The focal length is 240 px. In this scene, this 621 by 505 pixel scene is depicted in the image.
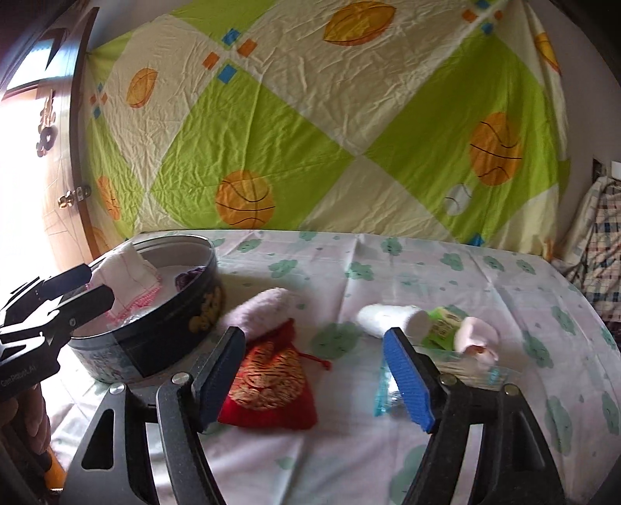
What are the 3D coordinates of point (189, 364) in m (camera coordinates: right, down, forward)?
(-0.128, 0.101, 0.208)

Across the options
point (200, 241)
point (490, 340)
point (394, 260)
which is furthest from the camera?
point (394, 260)

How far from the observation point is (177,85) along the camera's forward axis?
14.42 inches

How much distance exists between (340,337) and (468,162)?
41.3 cm

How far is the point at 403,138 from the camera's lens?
373 millimetres

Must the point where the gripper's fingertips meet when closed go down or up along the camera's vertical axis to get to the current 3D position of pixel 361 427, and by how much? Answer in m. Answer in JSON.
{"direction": "down", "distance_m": 0.085}

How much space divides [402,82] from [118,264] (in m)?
0.554

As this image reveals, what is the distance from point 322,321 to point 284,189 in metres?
0.308

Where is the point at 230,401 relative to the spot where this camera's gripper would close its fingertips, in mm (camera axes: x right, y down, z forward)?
(-62, 63, 20)

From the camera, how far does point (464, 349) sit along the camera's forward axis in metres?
0.158

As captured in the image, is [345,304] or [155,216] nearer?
[345,304]

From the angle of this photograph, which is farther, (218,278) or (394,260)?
(394,260)

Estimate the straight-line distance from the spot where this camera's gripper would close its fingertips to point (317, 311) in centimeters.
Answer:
15.5

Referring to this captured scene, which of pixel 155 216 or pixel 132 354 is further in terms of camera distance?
pixel 155 216

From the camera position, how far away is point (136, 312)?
10.18 inches

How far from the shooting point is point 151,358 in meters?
0.183

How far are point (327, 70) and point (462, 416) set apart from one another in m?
0.489

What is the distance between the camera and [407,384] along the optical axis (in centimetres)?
8.1

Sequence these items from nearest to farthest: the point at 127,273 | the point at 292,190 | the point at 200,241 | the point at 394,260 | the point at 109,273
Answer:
the point at 109,273, the point at 127,273, the point at 200,241, the point at 394,260, the point at 292,190

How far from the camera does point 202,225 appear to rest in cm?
55.7

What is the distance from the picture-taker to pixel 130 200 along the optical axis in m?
0.552

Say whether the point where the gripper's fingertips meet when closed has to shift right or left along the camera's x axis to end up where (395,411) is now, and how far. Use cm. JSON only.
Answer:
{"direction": "right", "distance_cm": 6.5}

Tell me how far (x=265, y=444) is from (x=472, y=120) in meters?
0.569

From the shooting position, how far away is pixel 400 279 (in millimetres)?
337

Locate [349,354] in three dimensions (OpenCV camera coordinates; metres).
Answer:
(0.035, 0.084, 0.220)

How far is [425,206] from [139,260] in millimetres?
527

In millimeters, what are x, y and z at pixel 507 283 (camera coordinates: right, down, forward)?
(327, 26, 301)
